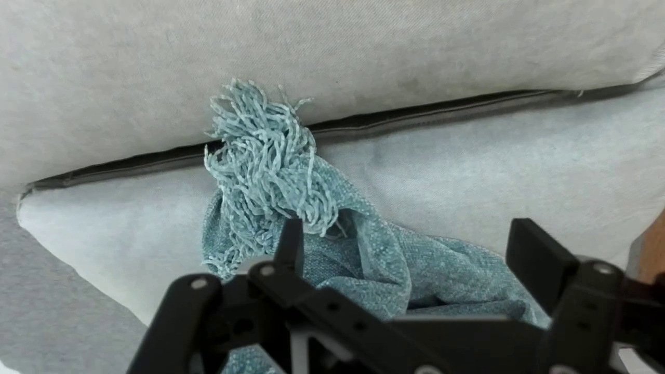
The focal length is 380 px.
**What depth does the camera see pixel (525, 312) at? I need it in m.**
0.337 m

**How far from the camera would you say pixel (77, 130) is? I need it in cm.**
32.9 cm

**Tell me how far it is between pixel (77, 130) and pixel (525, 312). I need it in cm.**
42.2 cm

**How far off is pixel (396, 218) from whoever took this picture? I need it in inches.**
13.8 in

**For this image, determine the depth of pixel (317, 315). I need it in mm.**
88 mm

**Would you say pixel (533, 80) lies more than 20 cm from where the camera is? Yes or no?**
yes

